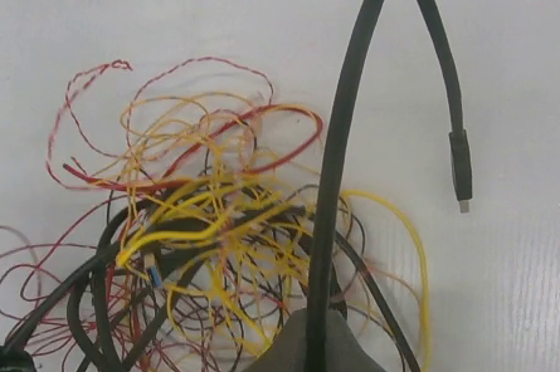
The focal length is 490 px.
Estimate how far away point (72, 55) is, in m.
0.392
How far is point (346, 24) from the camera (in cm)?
33.3
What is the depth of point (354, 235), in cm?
31.7
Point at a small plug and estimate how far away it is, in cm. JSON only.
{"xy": [461, 182], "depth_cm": 29.1}
